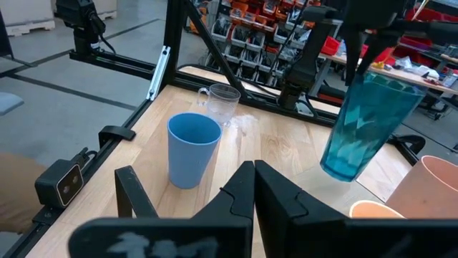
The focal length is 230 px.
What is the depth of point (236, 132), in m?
0.55
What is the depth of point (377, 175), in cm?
55.6
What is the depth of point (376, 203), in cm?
25.9
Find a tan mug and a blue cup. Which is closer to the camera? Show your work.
Tan mug: pixel (424, 198), depth ≈ 27.8 cm
Blue cup: pixel (195, 130), depth ≈ 38.5 cm
Depths: 27.8 < 38.5
Closer to the camera: tan mug
